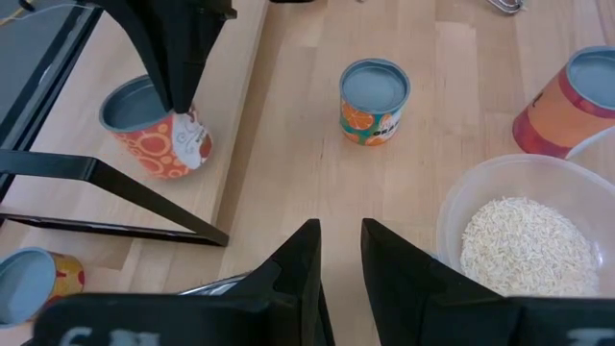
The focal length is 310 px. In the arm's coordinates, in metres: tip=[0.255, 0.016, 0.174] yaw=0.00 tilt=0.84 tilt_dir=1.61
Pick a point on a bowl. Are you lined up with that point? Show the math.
Bowl: pixel (541, 178)
Spot straight below the gripper: (331, 297)
Error right in the picture ≈ 0.182 m
Error up in the picture ≈ 0.090 m
Picture right, in the arm's axes = (cos(yaw), sin(yaw)) = (cos(0.00), sin(0.00)) = (1.000, 0.000)
Picture up, in the arm's axes = (-sin(yaw), cos(yaw)) = (0.000, 1.000)
Move = error right × picture right + error up × picture up = 0.182 × (1.000, 0.000) + 0.090 × (0.000, 1.000) = (0.182, 0.090) m
New position = tip + move = (0.255, 0.016) + (0.182, 0.090) = (0.437, 0.106) m
Distance to move = √(0.182² + 0.090²) = 0.203 m
Lined up (within 0.02 m)? 0.203 ≥ 0.02, so no
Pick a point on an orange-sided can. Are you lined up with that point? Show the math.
Orange-sided can: pixel (567, 118)
Spot straight below the gripper: (331, 297)
Error right in the picture ≈ 0.199 m
Error up in the picture ≈ 0.129 m
Picture right, in the arm's axes = (cos(yaw), sin(yaw)) = (cos(0.00), sin(0.00)) = (1.000, 0.000)
Picture up, in the arm's axes = (-sin(yaw), cos(yaw)) = (0.000, 1.000)
Move = error right × picture right + error up × picture up = 0.199 × (1.000, 0.000) + 0.129 × (0.000, 1.000) = (0.199, 0.129) m
New position = tip + move = (0.255, 0.016) + (0.199, 0.129) = (0.454, 0.145) m
Distance to move = √(0.199² + 0.129²) = 0.237 m
Lined up (within 0.02 m)? 0.237 ≥ 0.02, so no
